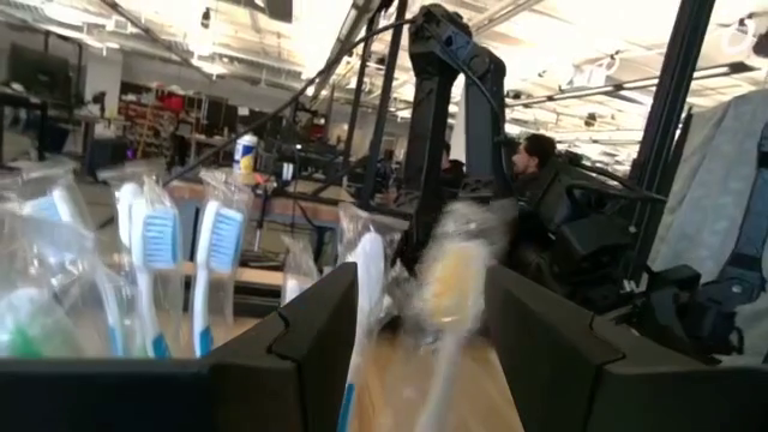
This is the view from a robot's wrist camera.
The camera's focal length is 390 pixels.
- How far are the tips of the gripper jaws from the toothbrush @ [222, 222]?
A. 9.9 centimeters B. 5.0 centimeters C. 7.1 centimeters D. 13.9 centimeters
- A. 9.9 centimeters
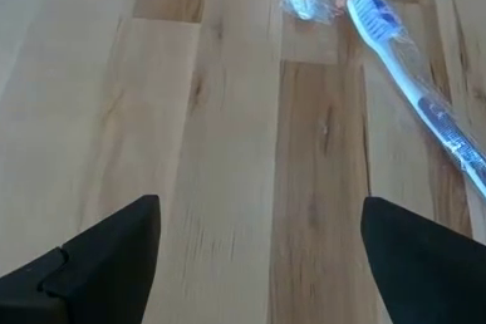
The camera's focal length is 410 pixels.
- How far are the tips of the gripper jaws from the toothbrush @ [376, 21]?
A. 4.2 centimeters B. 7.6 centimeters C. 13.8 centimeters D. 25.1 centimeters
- C. 13.8 centimeters
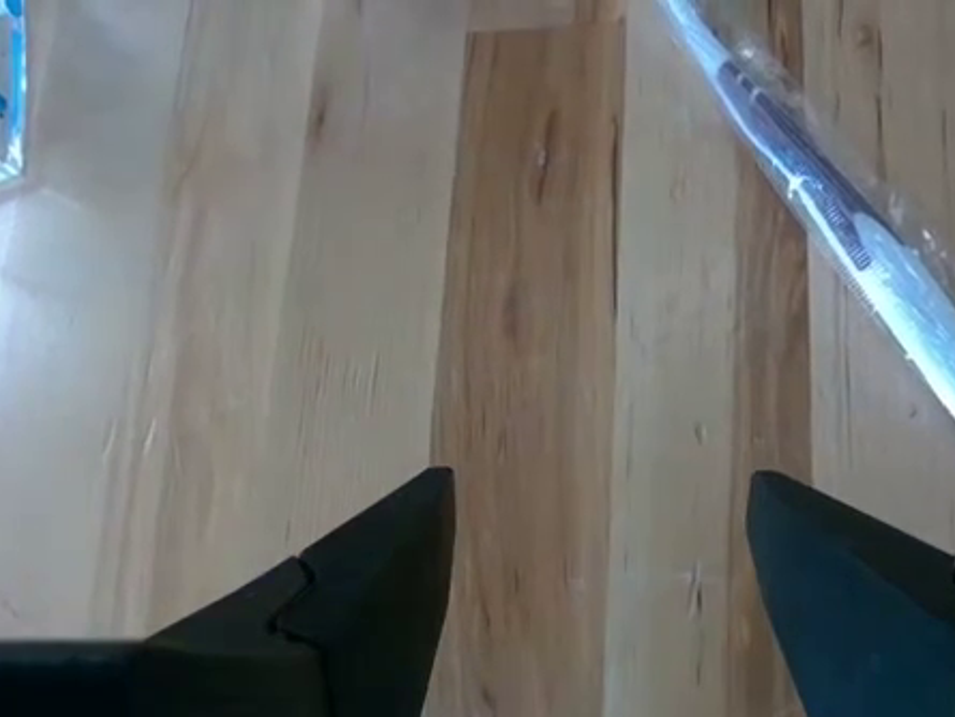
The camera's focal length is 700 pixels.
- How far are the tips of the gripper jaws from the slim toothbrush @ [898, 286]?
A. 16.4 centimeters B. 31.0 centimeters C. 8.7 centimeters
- C. 8.7 centimeters
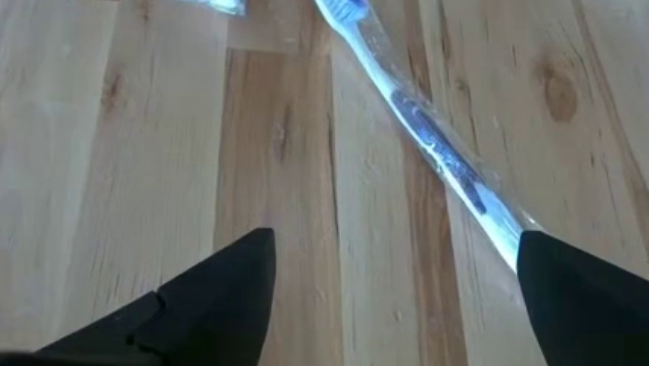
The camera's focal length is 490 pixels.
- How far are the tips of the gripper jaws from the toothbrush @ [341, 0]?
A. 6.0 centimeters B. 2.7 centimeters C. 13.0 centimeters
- C. 13.0 centimeters
